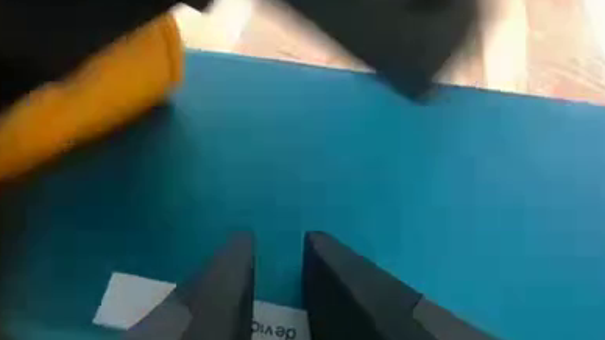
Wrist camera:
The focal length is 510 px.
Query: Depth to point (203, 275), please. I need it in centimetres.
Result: 8.1 cm
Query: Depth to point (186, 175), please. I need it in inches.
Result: 5.1 in
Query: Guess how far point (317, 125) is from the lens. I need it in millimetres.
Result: 146 mm
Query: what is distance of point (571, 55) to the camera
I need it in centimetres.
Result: 20.0 cm
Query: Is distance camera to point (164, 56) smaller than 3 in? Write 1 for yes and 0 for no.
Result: 0
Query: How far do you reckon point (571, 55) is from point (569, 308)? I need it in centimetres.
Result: 11.7 cm
